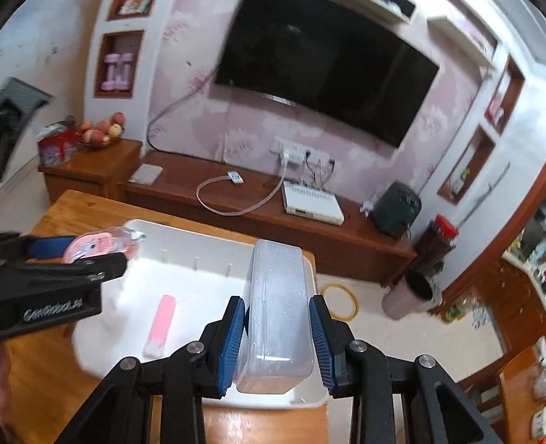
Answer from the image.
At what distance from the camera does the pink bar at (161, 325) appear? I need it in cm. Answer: about 27.1 cm
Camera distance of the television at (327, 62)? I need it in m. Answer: about 0.907 m
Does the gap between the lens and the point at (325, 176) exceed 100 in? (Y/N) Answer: N
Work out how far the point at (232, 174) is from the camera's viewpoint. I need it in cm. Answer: about 121.6 cm
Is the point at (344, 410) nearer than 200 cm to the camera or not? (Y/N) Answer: Y
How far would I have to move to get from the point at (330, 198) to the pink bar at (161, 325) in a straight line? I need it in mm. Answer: about 1155 mm
